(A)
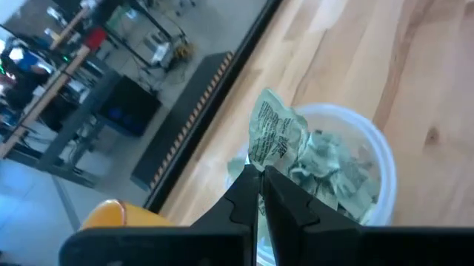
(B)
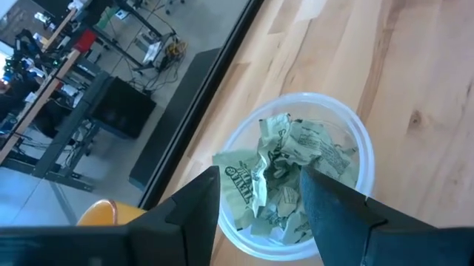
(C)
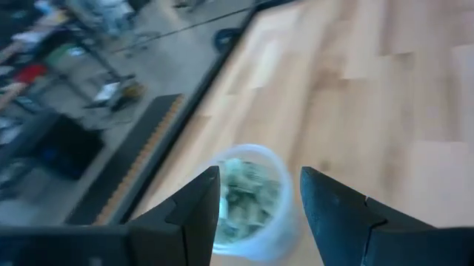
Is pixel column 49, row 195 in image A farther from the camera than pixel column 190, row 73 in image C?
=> yes
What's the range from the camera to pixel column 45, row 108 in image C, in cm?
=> 240
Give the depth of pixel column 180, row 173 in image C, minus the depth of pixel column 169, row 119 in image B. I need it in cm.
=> -189
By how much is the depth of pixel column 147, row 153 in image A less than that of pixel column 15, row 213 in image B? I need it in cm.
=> 115
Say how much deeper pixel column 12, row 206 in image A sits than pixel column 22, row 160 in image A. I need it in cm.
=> 102
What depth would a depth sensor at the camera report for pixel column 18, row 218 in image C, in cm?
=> 237
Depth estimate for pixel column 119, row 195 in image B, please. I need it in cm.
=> 219
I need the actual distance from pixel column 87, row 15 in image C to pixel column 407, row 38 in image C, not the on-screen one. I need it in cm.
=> 425
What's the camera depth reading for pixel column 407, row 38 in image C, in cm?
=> 35
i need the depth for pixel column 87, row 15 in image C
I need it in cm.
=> 344
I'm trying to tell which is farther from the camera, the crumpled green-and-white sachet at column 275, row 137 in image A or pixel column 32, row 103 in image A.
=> pixel column 32, row 103 in image A
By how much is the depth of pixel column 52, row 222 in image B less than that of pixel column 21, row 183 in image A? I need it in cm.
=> 58
